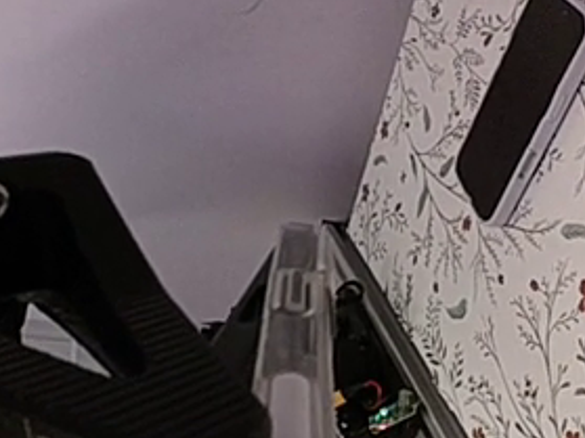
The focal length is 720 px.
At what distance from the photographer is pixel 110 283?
0.095 metres

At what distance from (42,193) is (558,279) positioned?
12.74 inches

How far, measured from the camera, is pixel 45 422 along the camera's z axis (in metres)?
0.066

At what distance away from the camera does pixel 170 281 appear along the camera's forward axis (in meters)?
0.762

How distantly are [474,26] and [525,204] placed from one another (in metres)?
0.159

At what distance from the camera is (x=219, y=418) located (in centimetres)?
7.2

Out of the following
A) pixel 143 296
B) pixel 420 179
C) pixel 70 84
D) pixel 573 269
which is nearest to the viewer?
pixel 143 296

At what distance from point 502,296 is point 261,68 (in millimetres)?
364

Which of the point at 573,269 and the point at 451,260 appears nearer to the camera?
the point at 573,269

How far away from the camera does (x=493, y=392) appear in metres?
0.416

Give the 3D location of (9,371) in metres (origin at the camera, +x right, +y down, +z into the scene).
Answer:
(-0.031, 0.016, 0.072)

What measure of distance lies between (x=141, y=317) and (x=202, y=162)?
2.089ft

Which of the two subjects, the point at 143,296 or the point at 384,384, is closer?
the point at 143,296

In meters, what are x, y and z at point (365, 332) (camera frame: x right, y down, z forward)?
(0.062, 0.095, 0.597)

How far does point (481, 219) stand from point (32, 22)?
0.445 m

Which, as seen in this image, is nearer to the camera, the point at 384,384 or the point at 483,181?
the point at 483,181

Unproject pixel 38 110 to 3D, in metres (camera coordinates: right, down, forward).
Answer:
(-0.244, -0.108, 0.659)

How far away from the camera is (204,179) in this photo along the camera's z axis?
0.724 meters

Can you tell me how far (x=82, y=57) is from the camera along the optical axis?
649 mm

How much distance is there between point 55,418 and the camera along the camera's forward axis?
0.218 ft

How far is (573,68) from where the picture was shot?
368 mm

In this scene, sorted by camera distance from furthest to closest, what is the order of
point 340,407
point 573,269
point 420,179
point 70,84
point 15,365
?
point 70,84, point 420,179, point 340,407, point 573,269, point 15,365

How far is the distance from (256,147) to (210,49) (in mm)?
112
